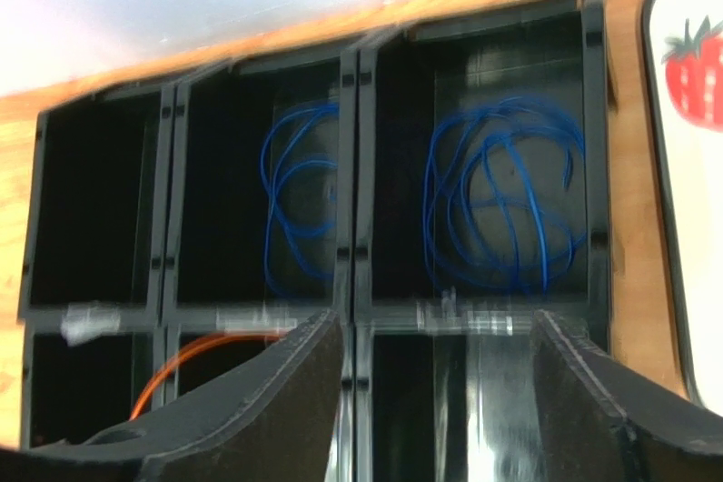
- is the robot's hand on the left or right of the black organizer tray near (235, 97) in this shot?
= right
- Along the gripper's pointing axis, does a displacement of 5 inches leave the fingertips short of the plane level with the black organizer tray near (235, 97)?
= Yep
